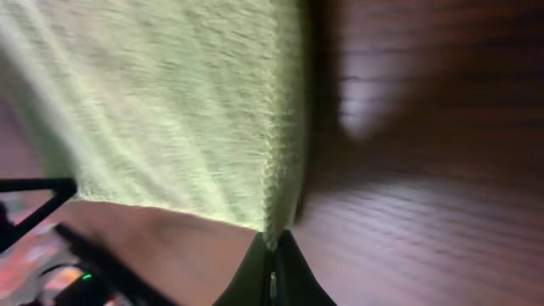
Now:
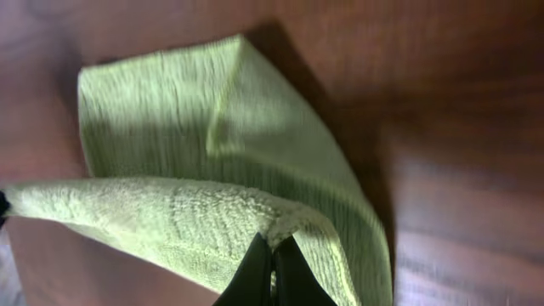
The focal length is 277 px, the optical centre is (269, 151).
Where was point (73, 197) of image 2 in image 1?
out of view
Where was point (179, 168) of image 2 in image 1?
out of view
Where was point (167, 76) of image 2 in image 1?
out of view
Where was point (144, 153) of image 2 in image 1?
out of view
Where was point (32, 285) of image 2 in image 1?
out of view
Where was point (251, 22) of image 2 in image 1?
out of view
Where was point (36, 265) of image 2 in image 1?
out of view
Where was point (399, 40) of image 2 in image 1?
out of view
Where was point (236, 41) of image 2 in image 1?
out of view
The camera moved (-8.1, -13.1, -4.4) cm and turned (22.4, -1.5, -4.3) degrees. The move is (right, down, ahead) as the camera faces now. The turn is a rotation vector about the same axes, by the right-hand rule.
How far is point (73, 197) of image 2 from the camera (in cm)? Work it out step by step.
In image 1: out of view, so can't triangulate
Depth ≈ 19.7 cm
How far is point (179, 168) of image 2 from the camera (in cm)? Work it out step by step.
In image 1: out of view, so can't triangulate
Depth ≈ 19.5 cm
